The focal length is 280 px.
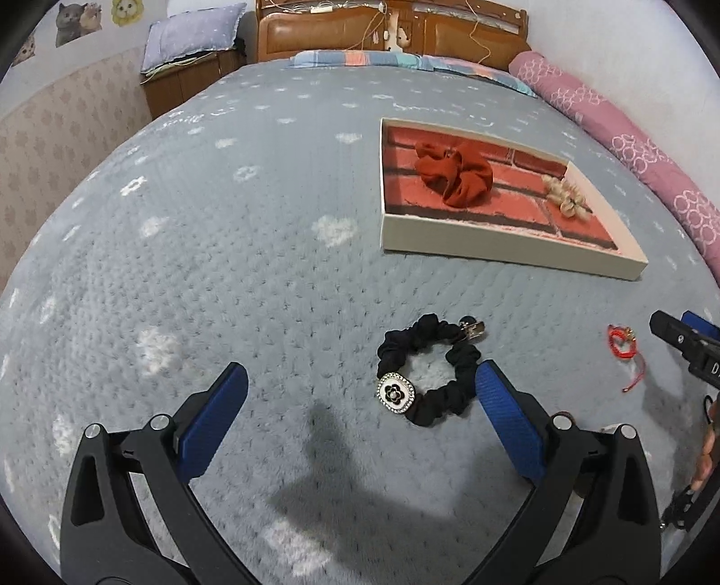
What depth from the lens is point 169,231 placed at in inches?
9.06

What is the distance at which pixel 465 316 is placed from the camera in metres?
0.181

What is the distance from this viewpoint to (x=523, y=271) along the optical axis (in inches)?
8.45

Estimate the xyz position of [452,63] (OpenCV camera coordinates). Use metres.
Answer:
(0.489, -1.175, 1.049)

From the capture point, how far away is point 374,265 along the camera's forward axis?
21.4 cm

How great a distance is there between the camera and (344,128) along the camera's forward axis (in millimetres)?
399

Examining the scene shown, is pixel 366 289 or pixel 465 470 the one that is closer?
pixel 465 470

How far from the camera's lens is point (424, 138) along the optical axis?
0.354m

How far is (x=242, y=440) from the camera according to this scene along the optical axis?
0.128 meters

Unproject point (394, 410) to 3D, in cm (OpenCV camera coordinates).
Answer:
(1.9, 6.9, 14.4)

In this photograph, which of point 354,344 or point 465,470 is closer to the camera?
point 465,470

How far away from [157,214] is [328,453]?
0.298m

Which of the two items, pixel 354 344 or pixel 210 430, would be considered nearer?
pixel 210 430

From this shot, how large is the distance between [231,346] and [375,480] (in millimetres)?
119

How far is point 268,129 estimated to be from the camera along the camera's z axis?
1.311 ft

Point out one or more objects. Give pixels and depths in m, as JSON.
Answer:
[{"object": "black scrunchie", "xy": [427, 360], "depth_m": 0.166}, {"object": "small metal clip", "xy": [472, 326], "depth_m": 0.169}]

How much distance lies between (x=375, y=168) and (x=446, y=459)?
30.0 centimetres

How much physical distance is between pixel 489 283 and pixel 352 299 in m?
0.110
